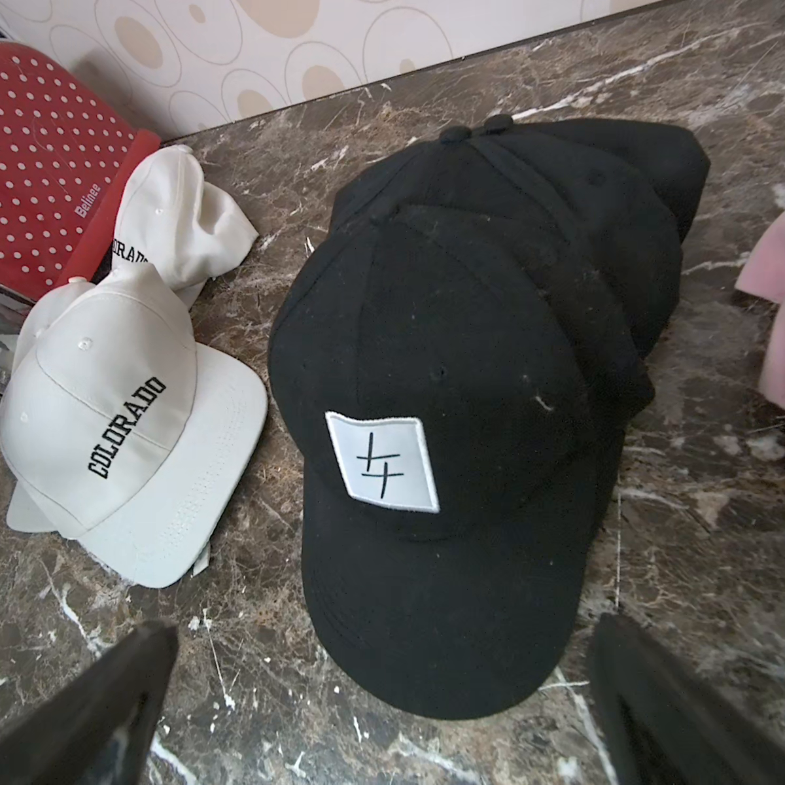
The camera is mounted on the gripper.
Query: Is the black brim inside the sphere of radius 5 centimetres centered on the gripper fingertips?
a) No
b) Yes
Result: a)
Query: in the photo, does the black cap @ 462,336 have to go down or up to get to the black brim?
a) up
b) down
Result: b)
Query: Should the gripper move to the right or to the left in order to pull away from the black cap @ 462,336?
a) right
b) left
Result: b)
